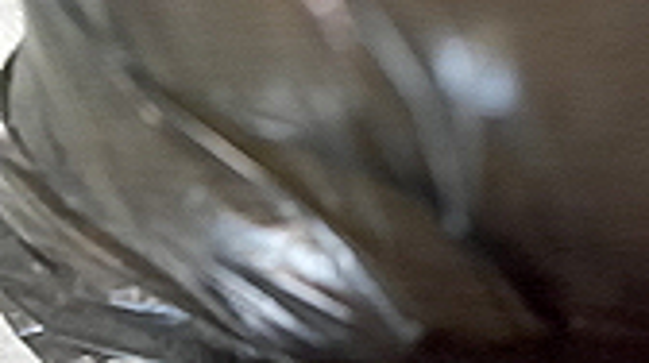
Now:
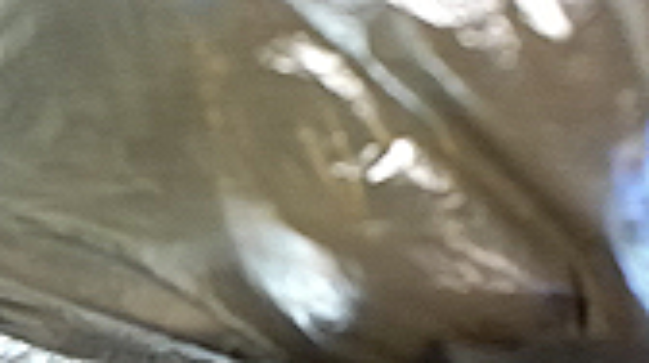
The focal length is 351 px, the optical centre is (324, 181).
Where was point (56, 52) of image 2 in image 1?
out of view
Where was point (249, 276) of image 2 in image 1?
out of view
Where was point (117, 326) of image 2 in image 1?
out of view
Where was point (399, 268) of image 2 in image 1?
out of view
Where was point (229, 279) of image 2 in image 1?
out of view
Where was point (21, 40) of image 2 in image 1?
out of view
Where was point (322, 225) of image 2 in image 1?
out of view
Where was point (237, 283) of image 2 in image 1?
out of view
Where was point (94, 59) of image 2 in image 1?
out of view
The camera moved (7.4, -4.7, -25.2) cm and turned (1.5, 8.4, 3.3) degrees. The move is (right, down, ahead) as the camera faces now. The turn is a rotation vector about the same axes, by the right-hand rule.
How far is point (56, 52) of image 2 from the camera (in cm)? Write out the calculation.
Match in image 1: out of view, so can't triangulate
Depth by eye ≈ 15.8 cm
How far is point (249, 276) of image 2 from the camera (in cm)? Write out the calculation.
Match in image 1: out of view, so can't triangulate
Depth by eye ≈ 16.2 cm
